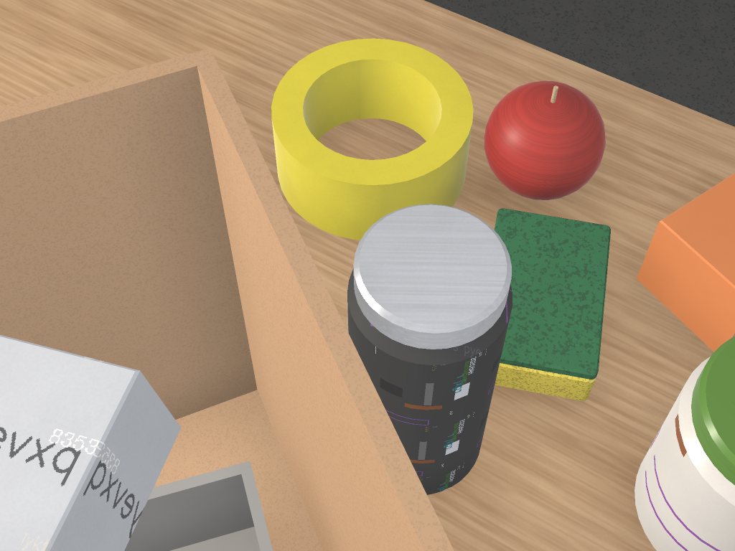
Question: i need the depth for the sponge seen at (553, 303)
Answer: Roughly 49.3 centimeters

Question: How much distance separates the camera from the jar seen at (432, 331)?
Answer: Roughly 34.6 centimeters

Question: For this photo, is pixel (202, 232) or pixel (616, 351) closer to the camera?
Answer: Pixel (202, 232)

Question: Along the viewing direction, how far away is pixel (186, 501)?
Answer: Roughly 40.9 centimeters

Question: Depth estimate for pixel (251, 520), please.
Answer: Roughly 44.5 centimeters

